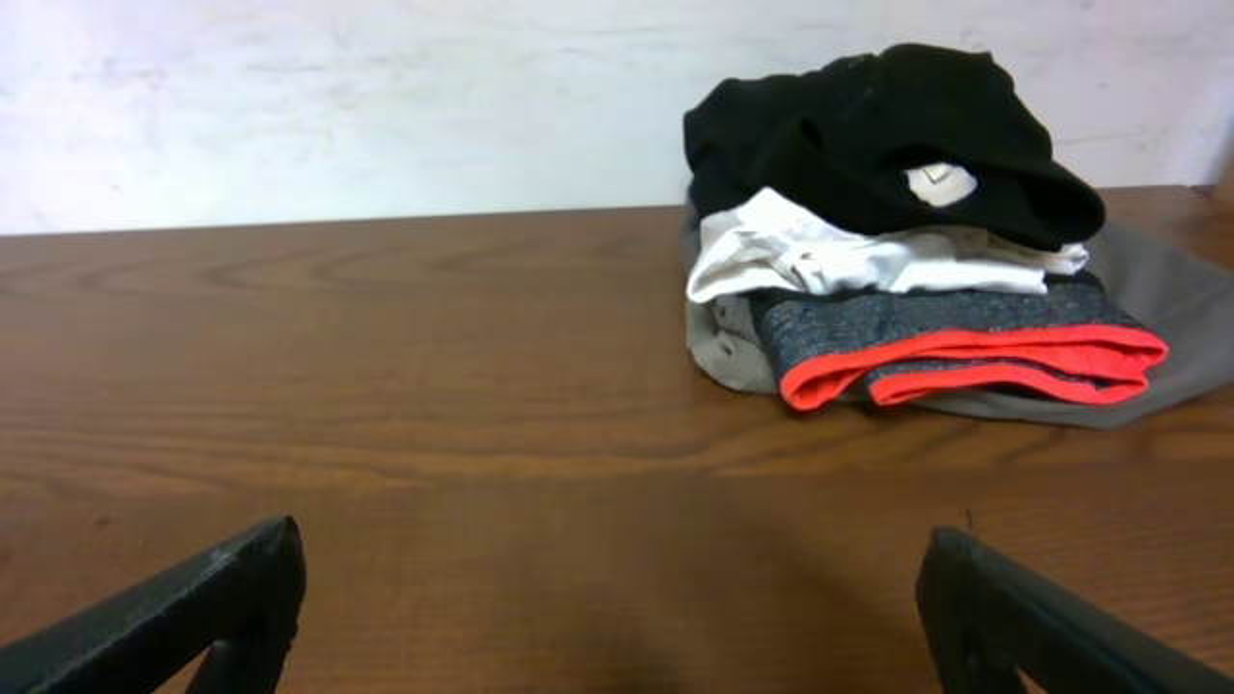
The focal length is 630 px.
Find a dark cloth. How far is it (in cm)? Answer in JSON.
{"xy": [820, 133], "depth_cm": 31.7}
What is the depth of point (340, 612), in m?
0.258
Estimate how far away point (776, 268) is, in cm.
33.5
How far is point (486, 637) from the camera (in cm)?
24.6
